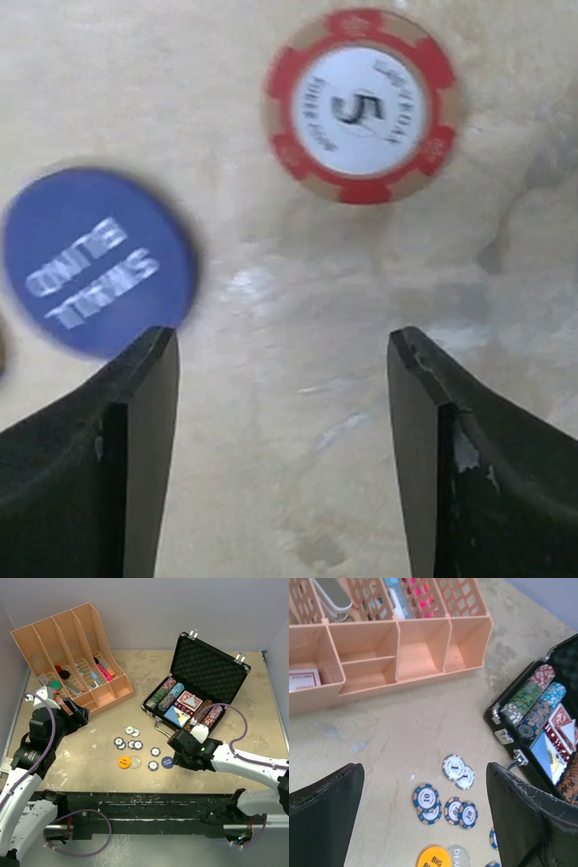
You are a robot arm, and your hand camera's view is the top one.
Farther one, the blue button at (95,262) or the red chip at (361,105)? The blue button.
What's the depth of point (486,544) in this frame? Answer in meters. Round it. 0.08 meters.
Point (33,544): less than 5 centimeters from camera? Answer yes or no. No.
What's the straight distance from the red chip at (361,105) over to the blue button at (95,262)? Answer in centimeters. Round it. 7 centimeters.
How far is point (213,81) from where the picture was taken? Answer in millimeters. 161 millimeters.
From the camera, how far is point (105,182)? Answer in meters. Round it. 0.17 meters.
